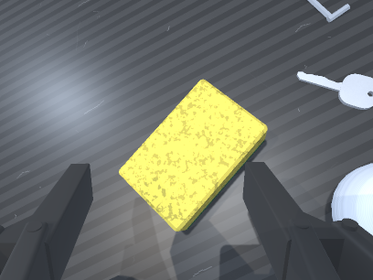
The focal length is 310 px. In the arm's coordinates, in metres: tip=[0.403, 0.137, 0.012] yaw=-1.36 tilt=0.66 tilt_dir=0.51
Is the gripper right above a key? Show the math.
Key: at (348, 89)
Going straight down, the gripper lands at: (185, 190)
Gap right in the image ≈ 0.112 m
Gap up in the image ≈ 0.067 m
Image right, in the arm's axes = (cos(yaw), sin(yaw)) = (cos(-1.36), sin(-1.36)) = (0.209, -0.978)
Image up, in the arm's axes = (-sin(yaw), cos(yaw)) = (0.978, 0.209)
Move = gap right · image right + gap up · image up = 0.112 · (0.209, -0.978) + 0.067 · (0.978, 0.209) = (0.089, -0.096) m
Goal = tip + move = (0.403, 0.137) + (0.089, -0.096) = (0.492, 0.041) m
Distance to move = √(0.089² + (-0.096)²) = 0.131 m
Lined up (within 0.02 m)? 0.131 ≥ 0.02, so no
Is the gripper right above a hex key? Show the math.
Hex key: at (318, 5)
Going straight down, the gripper lands at: (185, 190)
Gap right in the image ≈ 0.102 m
Gap up in the image ≈ 0.137 m
Image right, in the arm's axes = (cos(yaw), sin(yaw)) = (cos(-1.36), sin(-1.36)) = (0.209, -0.978)
Image up, in the arm's axes = (-sin(yaw), cos(yaw)) = (0.978, 0.209)
Move = gap right · image right + gap up · image up = 0.102 · (0.209, -0.978) + 0.137 · (0.978, 0.209) = (0.155, -0.071) m
Goal = tip + move = (0.403, 0.137) + (0.155, -0.071) = (0.558, 0.066) m
Distance to move = √(0.155² + (-0.071)²) = 0.170 m
Lined up (within 0.02 m)? 0.170 ≥ 0.02, so no
